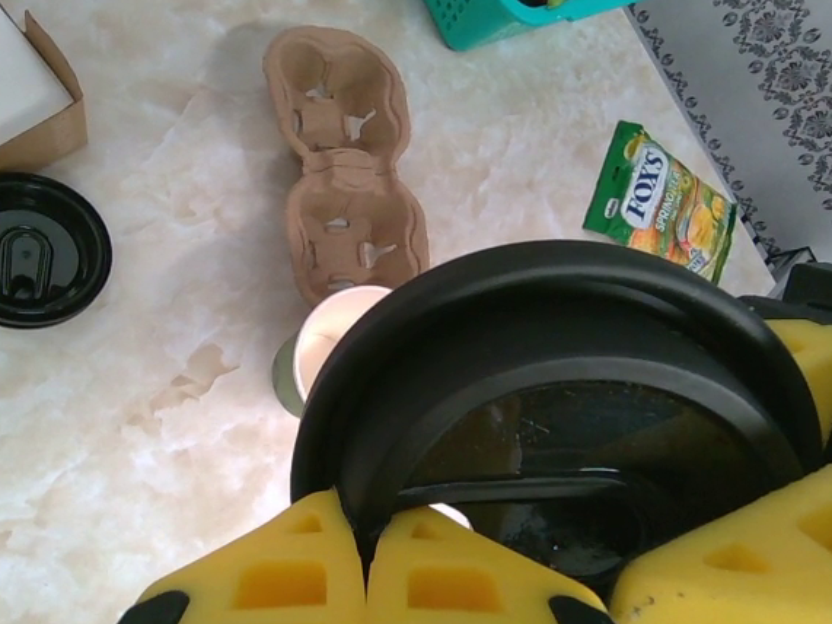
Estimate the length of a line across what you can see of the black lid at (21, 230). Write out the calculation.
Actual span ≈ 9.0 cm
Endpoints: (21, 174), (21, 327)
Apparent span = 327 − 174 = 153 px
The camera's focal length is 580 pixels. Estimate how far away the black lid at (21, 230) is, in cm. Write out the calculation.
Distance from the camera = focal length × actual span ÷ apparent span = 580 × 9.0 ÷ 153 = 34.1 cm
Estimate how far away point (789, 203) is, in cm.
67.8
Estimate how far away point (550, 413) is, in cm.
8.9
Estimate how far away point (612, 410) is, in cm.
8.9
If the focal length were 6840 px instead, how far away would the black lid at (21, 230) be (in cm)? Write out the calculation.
Distance from the camera = focal length × actual span ÷ apparent span = 6840 × 9.0 ÷ 153 = 402.4 cm
